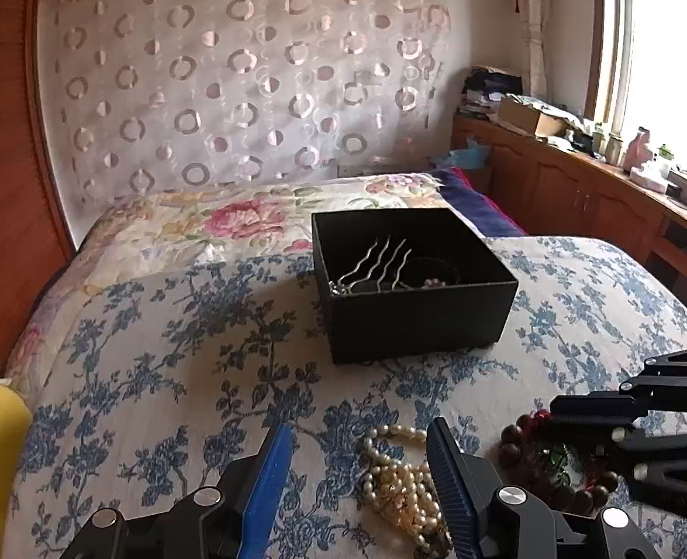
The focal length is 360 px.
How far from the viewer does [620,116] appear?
1.422m

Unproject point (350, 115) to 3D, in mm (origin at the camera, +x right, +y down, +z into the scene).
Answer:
(32, -978, 1976)

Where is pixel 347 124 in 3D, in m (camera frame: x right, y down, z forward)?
(0.016, -0.922, 2.002)

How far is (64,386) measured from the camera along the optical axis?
8.35 inches

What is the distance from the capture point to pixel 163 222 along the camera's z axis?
1.132m

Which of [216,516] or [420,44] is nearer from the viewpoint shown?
[216,516]

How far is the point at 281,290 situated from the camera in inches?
12.20

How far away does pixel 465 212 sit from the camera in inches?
47.39

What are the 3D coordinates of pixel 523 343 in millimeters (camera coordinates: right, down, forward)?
(140, 46, 252)

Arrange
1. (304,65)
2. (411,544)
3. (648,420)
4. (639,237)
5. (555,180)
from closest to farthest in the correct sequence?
(411,544) < (648,420) < (639,237) < (555,180) < (304,65)

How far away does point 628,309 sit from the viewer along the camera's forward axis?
29.4 cm

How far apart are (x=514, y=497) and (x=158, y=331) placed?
0.918ft

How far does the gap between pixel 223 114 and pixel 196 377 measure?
1.938 metres

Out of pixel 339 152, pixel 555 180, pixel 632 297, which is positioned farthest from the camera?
pixel 339 152

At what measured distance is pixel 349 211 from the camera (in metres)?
0.309

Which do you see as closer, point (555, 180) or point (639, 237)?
point (639, 237)

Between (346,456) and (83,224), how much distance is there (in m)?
2.338

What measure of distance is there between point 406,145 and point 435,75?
0.505 meters

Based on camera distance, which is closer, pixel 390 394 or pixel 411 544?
pixel 411 544

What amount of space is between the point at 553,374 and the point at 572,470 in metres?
0.081

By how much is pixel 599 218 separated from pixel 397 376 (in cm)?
145.7

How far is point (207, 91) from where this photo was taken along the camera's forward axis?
168.3cm

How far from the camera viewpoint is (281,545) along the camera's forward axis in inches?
5.29
